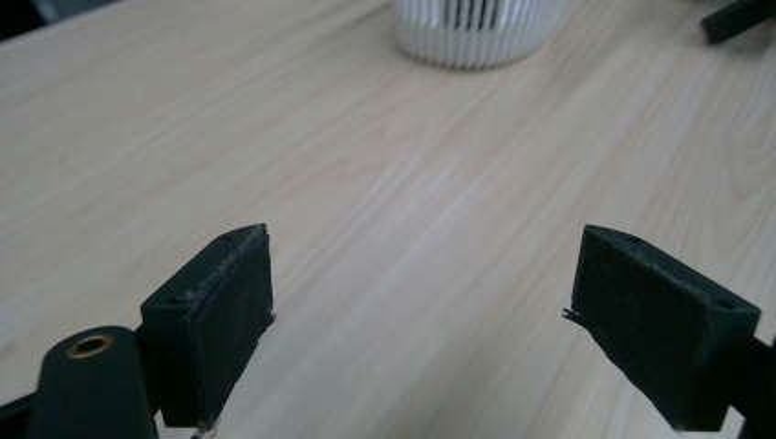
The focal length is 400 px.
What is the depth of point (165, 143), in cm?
25.1
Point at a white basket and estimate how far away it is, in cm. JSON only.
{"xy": [463, 33], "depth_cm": 27.1}
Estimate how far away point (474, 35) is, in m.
0.27
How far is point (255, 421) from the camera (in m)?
0.15
